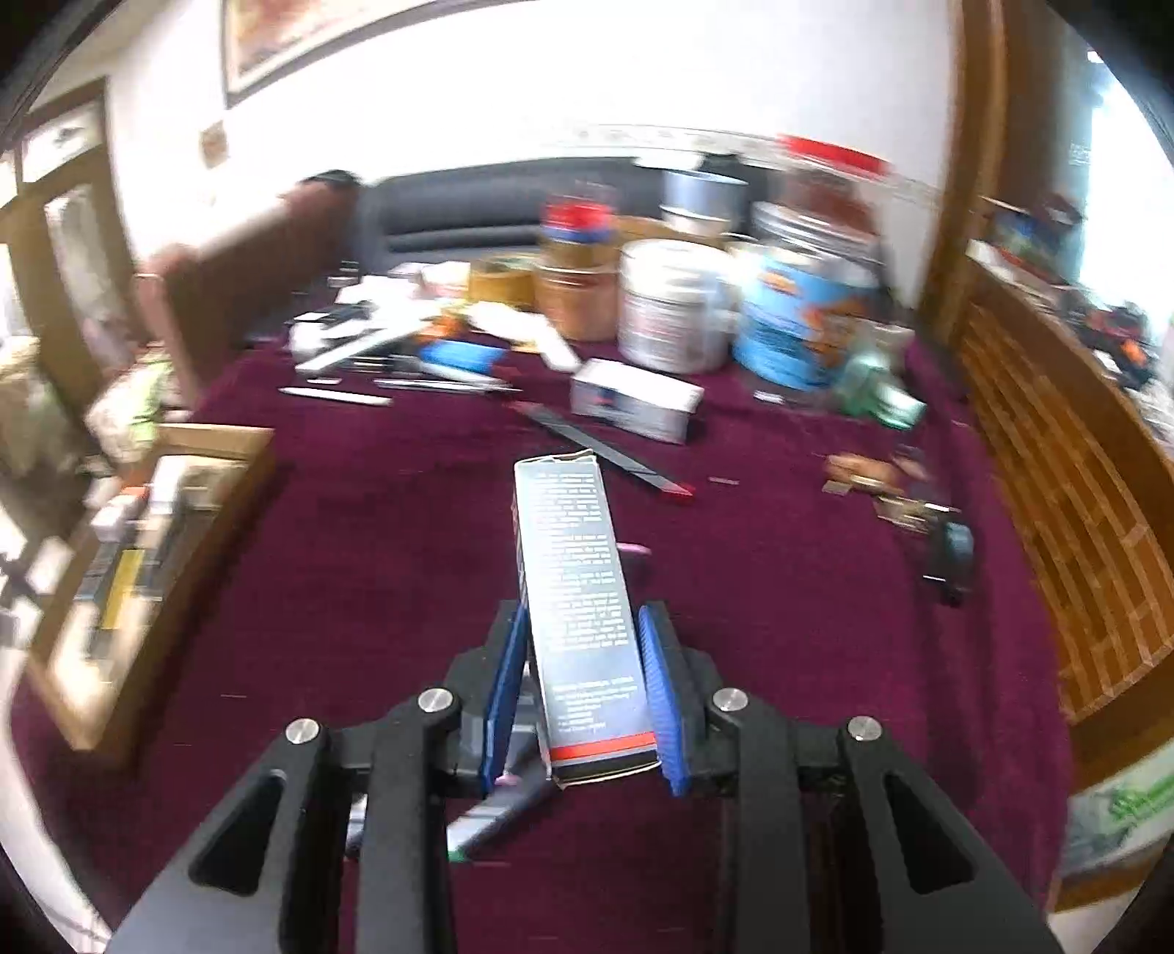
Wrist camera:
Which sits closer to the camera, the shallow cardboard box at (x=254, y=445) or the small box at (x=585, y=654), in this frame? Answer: small box
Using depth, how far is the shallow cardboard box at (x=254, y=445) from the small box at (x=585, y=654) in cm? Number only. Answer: 33
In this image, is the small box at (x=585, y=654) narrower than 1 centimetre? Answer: No.
